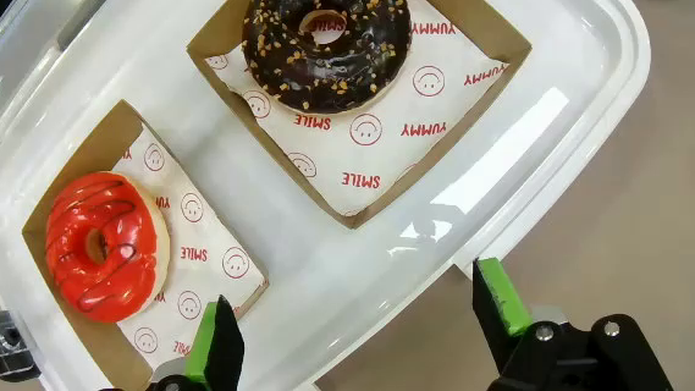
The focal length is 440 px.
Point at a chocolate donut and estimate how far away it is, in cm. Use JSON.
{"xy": [334, 76], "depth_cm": 22.0}
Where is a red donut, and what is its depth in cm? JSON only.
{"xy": [100, 215], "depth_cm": 24.3}
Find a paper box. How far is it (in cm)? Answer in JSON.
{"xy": [119, 130], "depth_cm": 26.7}
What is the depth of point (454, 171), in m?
0.227
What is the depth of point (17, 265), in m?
0.276
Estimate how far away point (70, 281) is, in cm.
24.1
